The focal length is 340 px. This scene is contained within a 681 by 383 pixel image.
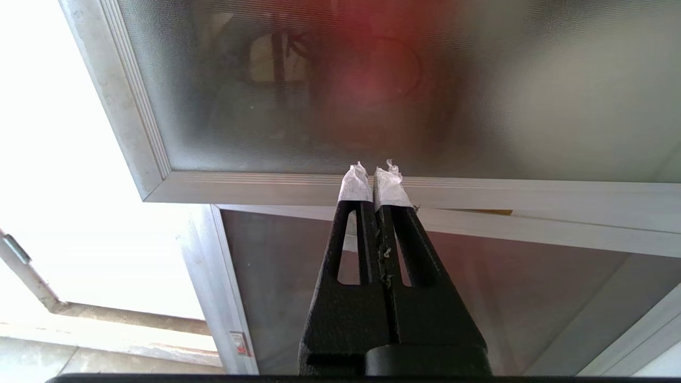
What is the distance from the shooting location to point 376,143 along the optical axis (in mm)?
329

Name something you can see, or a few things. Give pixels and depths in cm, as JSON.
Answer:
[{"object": "small red label", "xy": [241, 343], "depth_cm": 59.8}]

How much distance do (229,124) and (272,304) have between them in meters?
0.295

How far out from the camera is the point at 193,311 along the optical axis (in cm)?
98.3

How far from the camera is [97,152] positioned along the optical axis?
2.129 feet

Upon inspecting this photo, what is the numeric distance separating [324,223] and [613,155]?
29.3 centimetres

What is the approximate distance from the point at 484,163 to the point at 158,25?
1.022 feet

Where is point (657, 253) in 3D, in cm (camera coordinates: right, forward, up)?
(34.3, 36.7, -6.5)

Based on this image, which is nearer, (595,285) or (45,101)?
(595,285)

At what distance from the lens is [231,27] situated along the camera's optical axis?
0.891ft

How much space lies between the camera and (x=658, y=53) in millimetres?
263

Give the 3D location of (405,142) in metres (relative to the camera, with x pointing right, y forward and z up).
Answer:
(0.060, 0.326, 0.048)

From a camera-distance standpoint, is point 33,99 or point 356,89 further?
point 33,99

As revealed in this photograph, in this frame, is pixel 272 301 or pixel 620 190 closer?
pixel 620 190

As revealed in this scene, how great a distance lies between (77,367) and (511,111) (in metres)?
1.416

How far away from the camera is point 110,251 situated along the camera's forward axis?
2.760 ft

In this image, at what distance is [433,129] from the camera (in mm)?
315

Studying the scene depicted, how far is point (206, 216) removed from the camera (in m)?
0.405
